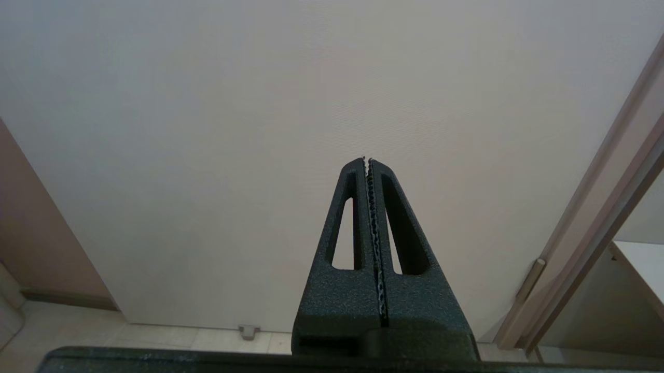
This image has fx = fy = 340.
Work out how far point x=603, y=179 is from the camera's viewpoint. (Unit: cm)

42.0 cm

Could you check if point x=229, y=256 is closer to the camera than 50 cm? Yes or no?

no

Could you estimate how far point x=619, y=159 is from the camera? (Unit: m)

0.397 m

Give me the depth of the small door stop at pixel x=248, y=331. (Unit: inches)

31.0 in

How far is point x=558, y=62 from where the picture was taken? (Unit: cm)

33.3 cm

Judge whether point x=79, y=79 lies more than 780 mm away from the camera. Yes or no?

no

